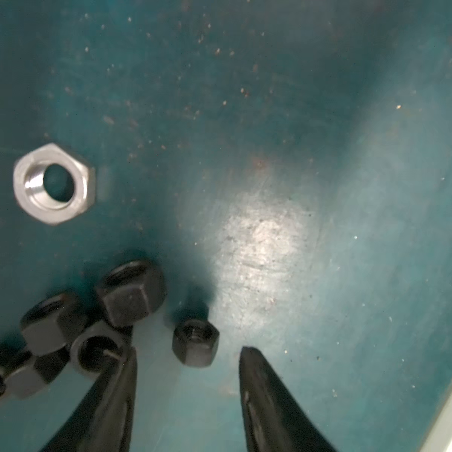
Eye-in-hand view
Operator: Quick check: width of the single small black nut? In cm, please. Number only.
Robot: 1.9
Operator: Depth of the single small black nut from the viewer? In cm, please. Number only.
Robot: 10.0
Operator: Using depth, how far is the teal desktop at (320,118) from the single small black nut at (194,343)? In cm, please. Number only.
Robot: 9.6
